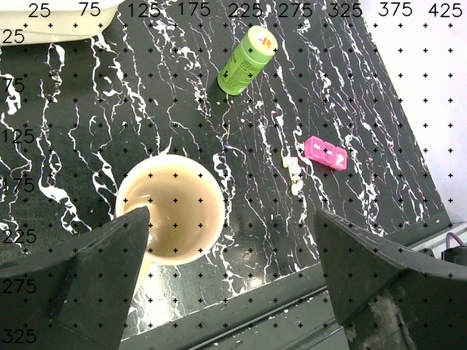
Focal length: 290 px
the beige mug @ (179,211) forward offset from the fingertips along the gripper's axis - 4.0 inches
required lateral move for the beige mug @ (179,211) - left
